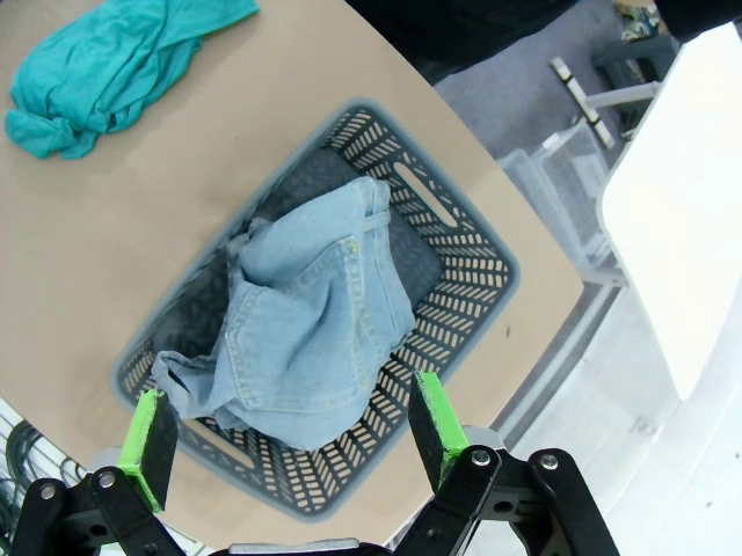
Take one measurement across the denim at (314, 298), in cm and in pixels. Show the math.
Real size ≈ 26.2 cm
Edge pixels: (232, 428), (386, 185)
Apparent size = √((386 - 232)² + (428 - 185)²) = 288 px
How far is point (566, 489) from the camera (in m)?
0.083
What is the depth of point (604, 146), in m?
1.647
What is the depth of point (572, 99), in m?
1.553
